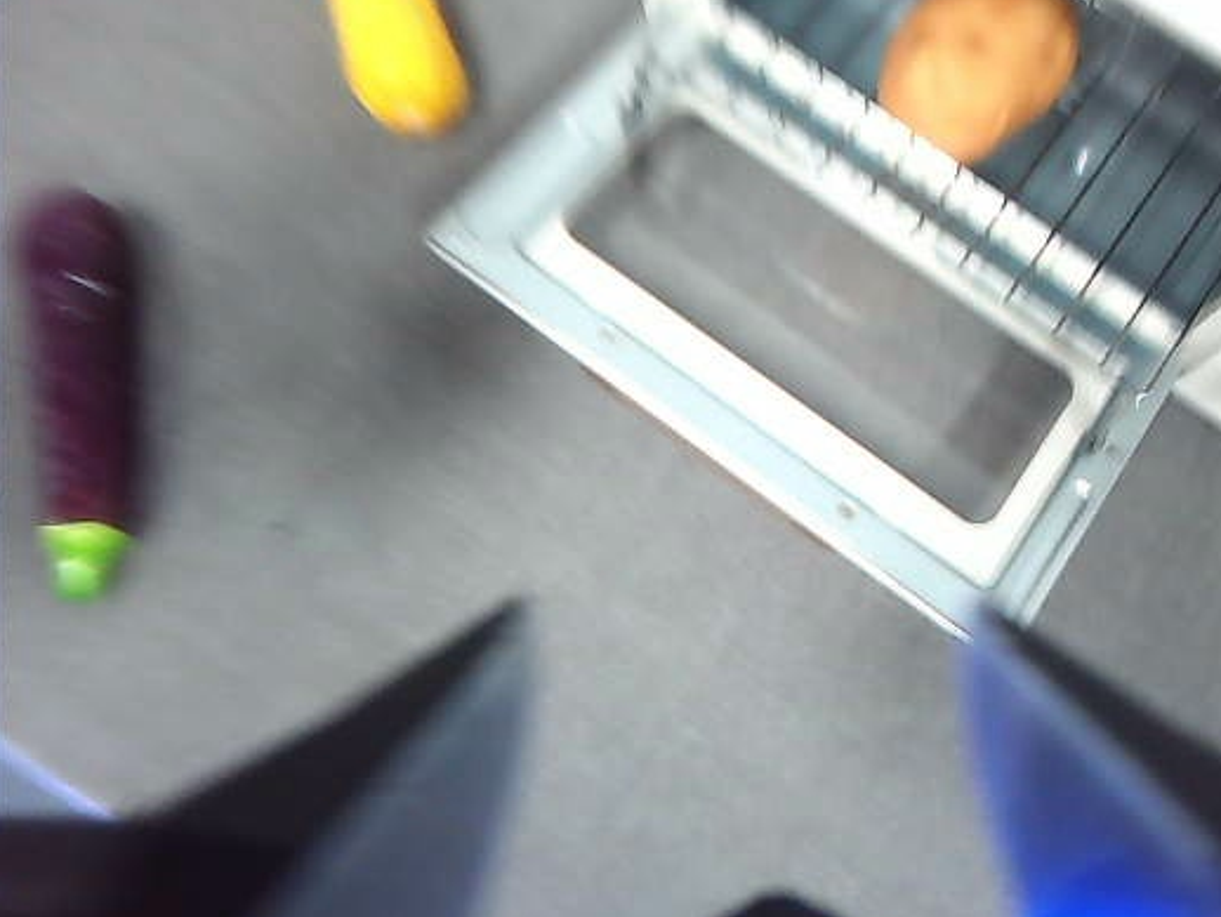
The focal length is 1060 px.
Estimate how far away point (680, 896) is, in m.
0.421
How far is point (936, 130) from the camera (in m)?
0.411
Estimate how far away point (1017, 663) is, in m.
0.111
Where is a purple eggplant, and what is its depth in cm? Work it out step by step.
Position in the image: (81, 385)
Edges: (73, 193), (93, 598)
Span in the image = √((93 − 73)² + (598 − 193)²) = 405 px
Real span ≈ 16.7 cm
Depth = focal length × real span / span in the image = 1060 × 16.7 / 405 = 43.7 cm
